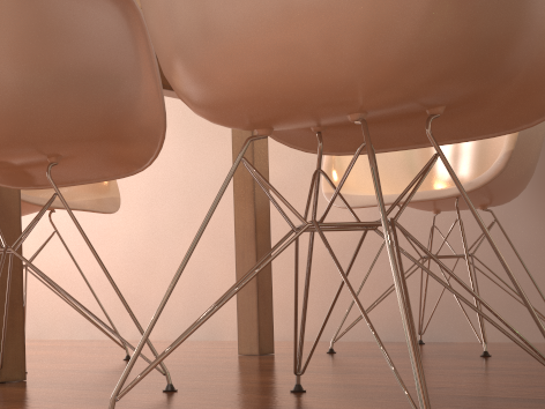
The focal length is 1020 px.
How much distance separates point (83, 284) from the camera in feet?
14.4

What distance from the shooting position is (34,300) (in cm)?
457

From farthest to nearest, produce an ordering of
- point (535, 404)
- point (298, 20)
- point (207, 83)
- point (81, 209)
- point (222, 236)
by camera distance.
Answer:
point (222, 236) > point (81, 209) > point (535, 404) > point (207, 83) > point (298, 20)

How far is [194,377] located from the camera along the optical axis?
2.17 m

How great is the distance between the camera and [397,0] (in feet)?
4.12

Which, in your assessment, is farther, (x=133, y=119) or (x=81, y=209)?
(x=81, y=209)

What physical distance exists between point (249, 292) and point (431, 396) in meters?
1.30

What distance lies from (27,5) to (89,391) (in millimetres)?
721

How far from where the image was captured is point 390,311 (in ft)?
11.6

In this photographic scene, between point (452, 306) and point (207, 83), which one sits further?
point (452, 306)

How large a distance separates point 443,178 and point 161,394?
1706mm

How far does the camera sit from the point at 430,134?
1.52 m

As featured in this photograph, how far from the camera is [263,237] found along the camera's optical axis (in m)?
2.95

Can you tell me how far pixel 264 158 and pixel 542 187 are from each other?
2.94 feet

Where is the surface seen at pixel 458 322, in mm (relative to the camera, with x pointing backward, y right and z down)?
(-3387, 606, 390)

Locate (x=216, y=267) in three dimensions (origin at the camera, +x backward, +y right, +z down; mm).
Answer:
(-3974, -219, 246)

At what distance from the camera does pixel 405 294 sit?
4.28ft

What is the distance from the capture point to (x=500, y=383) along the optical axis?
6.19 feet

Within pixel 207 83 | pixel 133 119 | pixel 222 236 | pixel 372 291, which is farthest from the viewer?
pixel 222 236

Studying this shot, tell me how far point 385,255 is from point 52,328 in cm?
170

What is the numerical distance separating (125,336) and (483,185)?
202cm

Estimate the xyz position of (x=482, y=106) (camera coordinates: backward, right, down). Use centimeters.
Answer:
(-157, 31, -14)

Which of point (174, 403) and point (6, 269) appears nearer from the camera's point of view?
point (174, 403)
